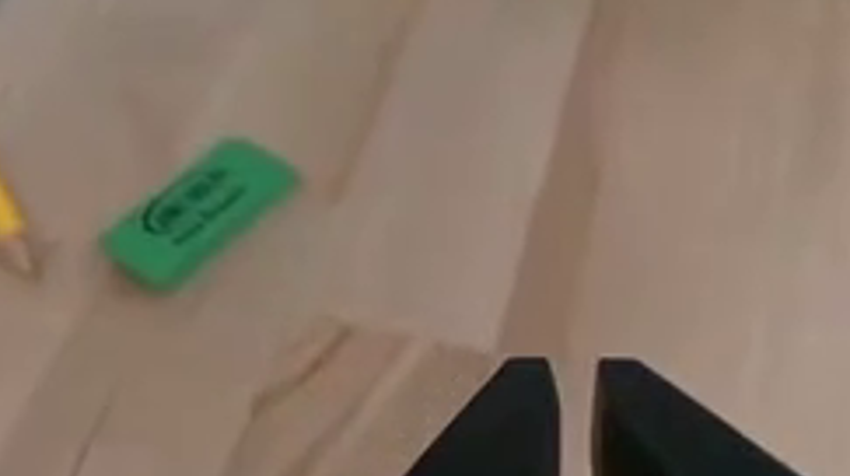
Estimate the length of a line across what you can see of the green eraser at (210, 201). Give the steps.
Actual size ≈ 4.6 cm
Edge pixels: (125, 272), (269, 154)
Size in the image = √((269 − 125)² + (272 − 154)²) = 186 px
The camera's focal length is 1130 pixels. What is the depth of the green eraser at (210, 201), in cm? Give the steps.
Depth = focal length × actual size ÷ size in the image = 1130 × 4.6 ÷ 186 = 27.9 cm
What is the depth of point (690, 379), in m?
0.247
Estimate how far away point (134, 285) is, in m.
0.260
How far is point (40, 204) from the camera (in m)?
0.276
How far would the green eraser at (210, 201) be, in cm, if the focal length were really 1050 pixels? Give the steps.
Depth = focal length × actual size ÷ size in the image = 1050 × 4.6 ÷ 186 = 26.0 cm
